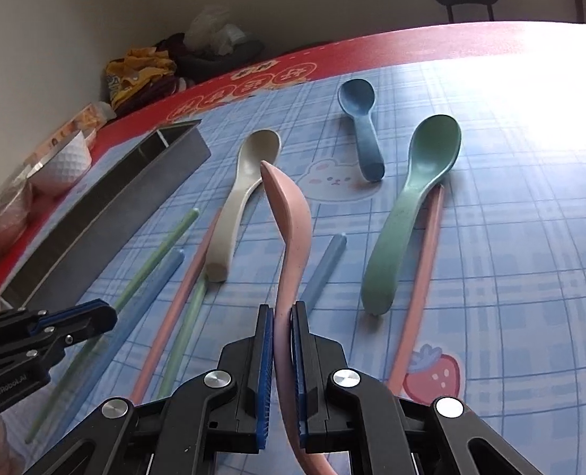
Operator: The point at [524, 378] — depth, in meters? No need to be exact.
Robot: 0.10 m
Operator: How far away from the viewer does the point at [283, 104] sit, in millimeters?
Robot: 371 mm
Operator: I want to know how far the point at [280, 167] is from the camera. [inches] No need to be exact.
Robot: 10 in
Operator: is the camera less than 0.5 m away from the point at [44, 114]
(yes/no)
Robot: no
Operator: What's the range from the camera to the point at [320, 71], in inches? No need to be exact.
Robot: 17 in
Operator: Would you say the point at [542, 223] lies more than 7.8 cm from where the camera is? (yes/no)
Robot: yes
